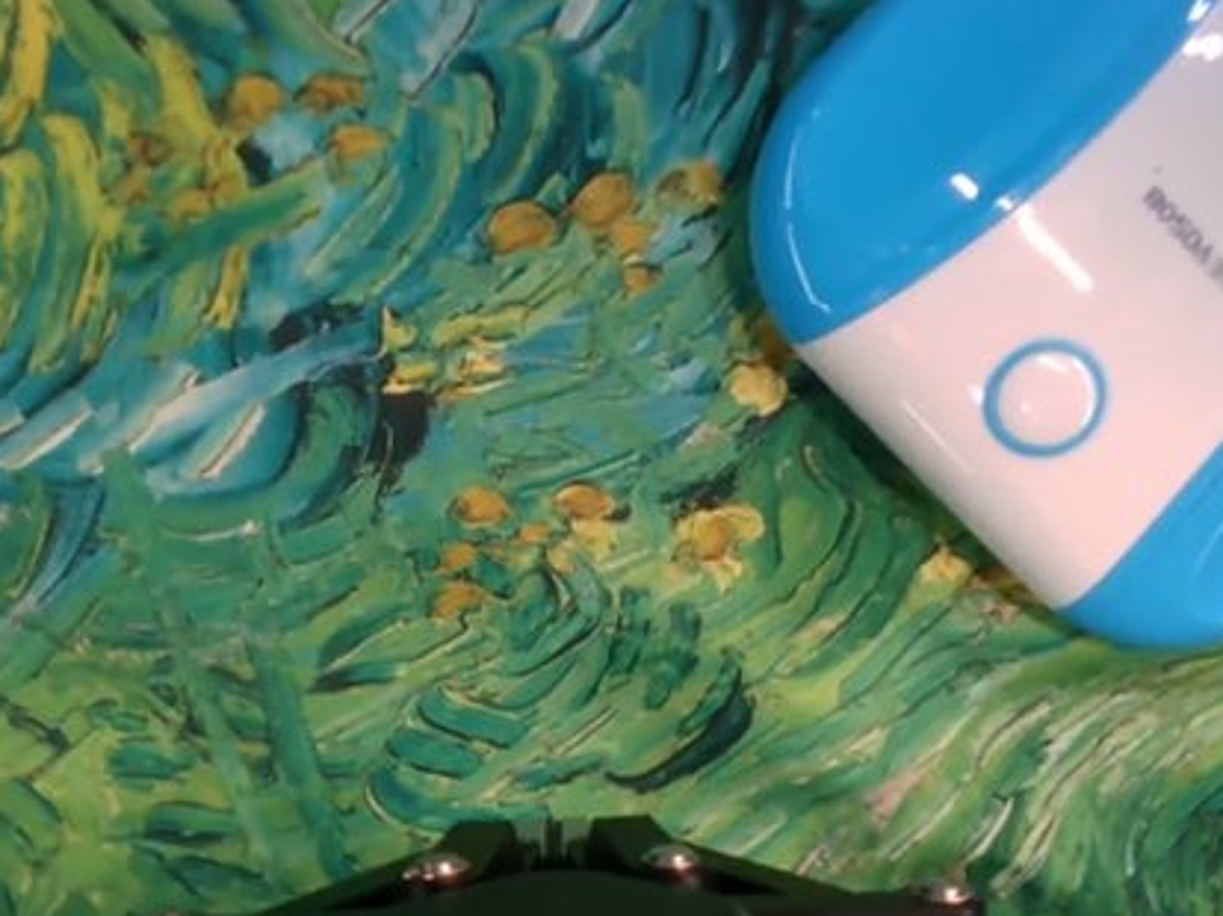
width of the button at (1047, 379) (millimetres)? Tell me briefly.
In reality, the button at (1047, 379) is 27 mm wide.
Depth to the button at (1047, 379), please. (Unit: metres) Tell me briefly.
From the lens, the button at (1047, 379) is about 0.303 m away.
